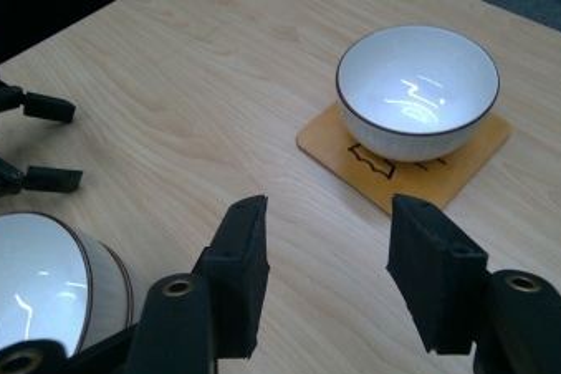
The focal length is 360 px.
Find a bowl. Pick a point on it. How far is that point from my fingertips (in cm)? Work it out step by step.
Where the fingertips would meet: pixel (329, 219), depth ~ 11.2 cm
Bowl: pixel (416, 75), depth ~ 27.4 cm
Forward = object depth - fingertip depth = 27.4 - 11.2 = 16.2 cm
Right of the fingertips ~ 7.9 cm
Down from the fingertips ~ -10.1 cm
Straight-line distance = sqrt(forward**2 + right**2 + down**2) = sqrt(16.2**2 + 7.9**2 + (-10.1)**2) = 20.7 cm
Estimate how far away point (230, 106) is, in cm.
35.9
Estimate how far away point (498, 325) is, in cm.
6.4
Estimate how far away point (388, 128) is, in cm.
24.1
